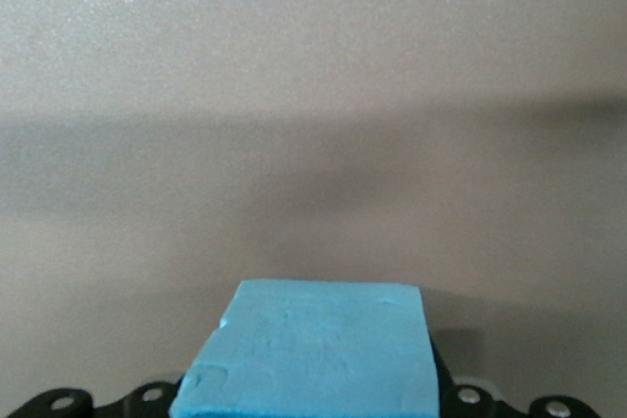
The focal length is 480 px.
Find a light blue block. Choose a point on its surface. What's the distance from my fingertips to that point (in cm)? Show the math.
Where the fingertips would meet: at (328, 363), depth: about 16.4 cm
Light blue block: at (314, 380), depth: about 10.6 cm
Ahead = object depth - fingertip depth = 10.6 - 16.4 = -5.8 cm
Right of the fingertips: about 0.1 cm
Down from the fingertips: about -1.8 cm
Distance = sqrt(ahead^2 + right^2 + down^2) = sqrt((-5.8)^2 + 0.1^2 + (-1.8)^2) = 6.1 cm
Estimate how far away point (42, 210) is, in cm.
14.6
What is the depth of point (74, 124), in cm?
13.9
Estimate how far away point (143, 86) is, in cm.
13.5
